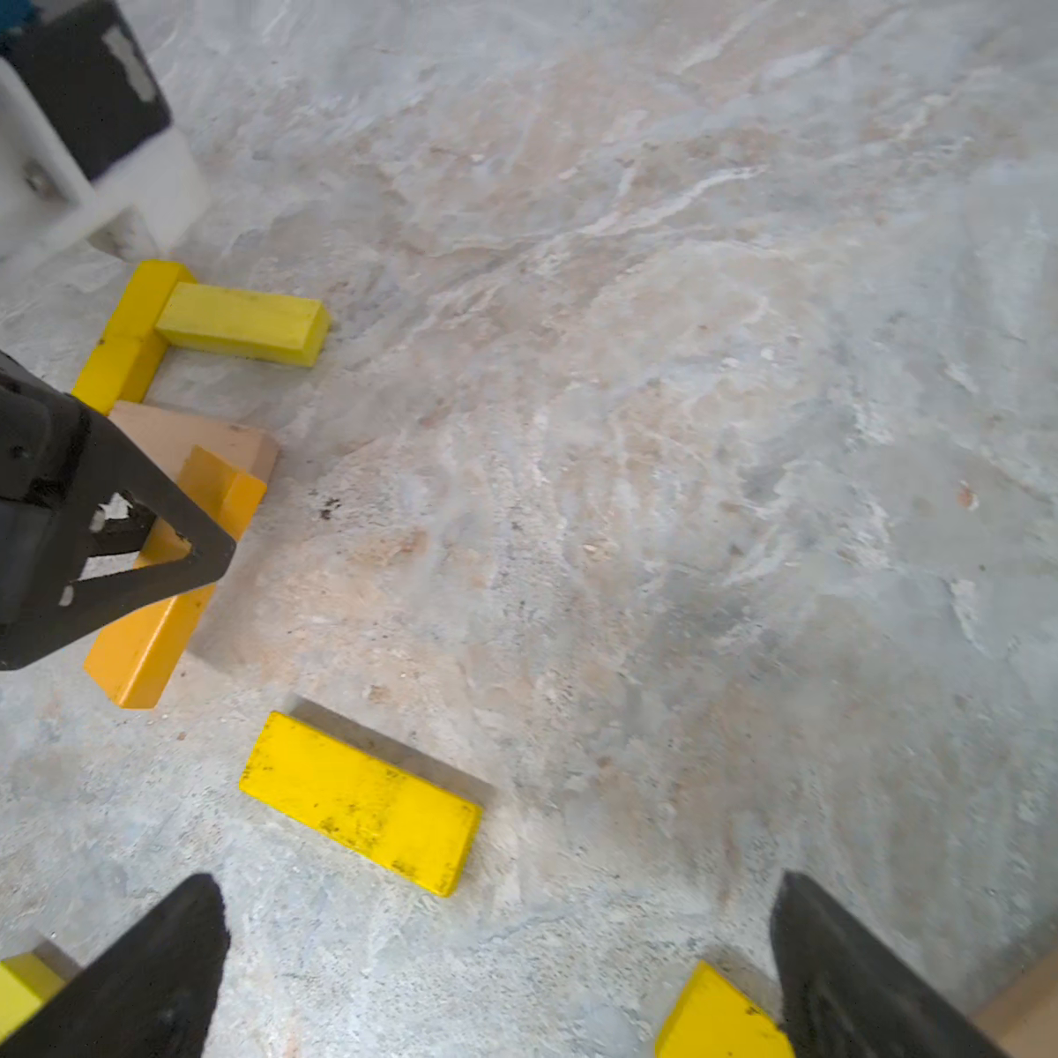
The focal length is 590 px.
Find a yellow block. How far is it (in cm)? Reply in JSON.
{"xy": [311, 777], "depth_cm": 22.7}
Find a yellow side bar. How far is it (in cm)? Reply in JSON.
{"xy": [211, 317], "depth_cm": 31.4}
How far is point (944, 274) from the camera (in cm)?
26.1
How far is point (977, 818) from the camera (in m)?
0.196
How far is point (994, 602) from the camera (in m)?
0.216
